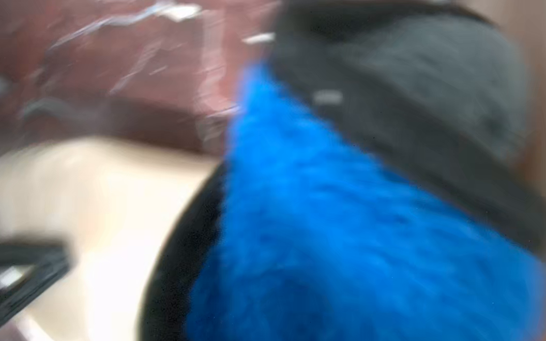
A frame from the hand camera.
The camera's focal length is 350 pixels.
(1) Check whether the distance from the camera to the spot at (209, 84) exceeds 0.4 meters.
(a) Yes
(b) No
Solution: b
